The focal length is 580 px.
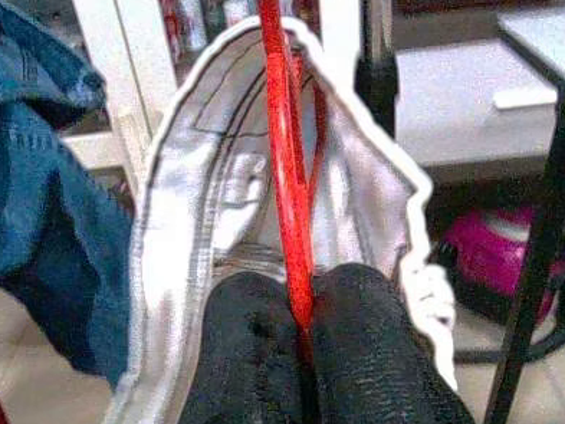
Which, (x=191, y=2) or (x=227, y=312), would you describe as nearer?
(x=227, y=312)

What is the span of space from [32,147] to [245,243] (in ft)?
0.925

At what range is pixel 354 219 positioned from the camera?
130 mm

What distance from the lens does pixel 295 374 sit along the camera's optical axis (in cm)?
6.7

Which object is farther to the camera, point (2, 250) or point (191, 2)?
point (191, 2)

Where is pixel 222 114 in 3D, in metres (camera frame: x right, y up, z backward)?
(-0.015, 0.023, -0.141)

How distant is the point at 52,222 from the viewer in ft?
1.329

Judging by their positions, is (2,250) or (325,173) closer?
(325,173)

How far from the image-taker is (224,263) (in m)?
0.148

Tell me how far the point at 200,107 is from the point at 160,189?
25mm

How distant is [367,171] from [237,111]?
0.034 metres

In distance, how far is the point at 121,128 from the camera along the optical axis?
1.030 metres

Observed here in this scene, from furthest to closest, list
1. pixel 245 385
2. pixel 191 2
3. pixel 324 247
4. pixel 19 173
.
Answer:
pixel 191 2 > pixel 19 173 > pixel 324 247 > pixel 245 385

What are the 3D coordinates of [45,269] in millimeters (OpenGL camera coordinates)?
(-172, -42, -418)

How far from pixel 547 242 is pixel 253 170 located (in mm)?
629

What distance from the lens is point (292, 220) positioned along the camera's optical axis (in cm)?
10.4

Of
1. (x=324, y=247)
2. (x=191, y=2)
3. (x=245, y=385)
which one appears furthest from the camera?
(x=191, y=2)

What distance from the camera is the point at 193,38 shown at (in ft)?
3.311

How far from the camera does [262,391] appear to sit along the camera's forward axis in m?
0.063

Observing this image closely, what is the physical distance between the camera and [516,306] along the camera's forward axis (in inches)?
29.97

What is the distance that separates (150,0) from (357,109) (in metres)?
0.875

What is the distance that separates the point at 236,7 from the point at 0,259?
0.727 meters

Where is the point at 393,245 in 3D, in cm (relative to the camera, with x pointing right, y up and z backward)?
(2.3, -0.7, -12.3)
